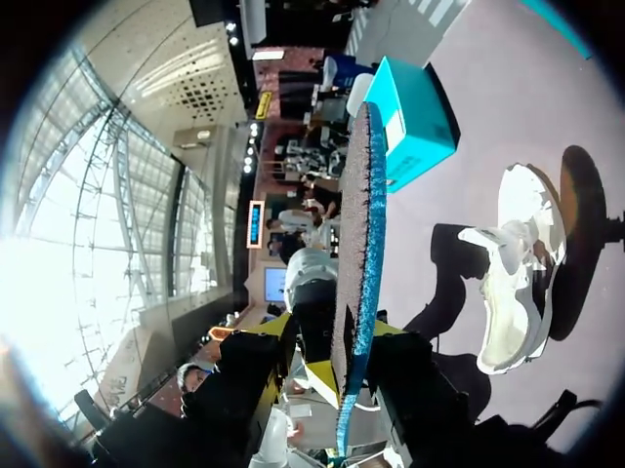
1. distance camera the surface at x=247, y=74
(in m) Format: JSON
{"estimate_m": 4.11}
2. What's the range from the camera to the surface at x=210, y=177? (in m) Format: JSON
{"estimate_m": 5.39}
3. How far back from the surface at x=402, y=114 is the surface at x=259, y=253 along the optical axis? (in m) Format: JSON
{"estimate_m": 5.86}
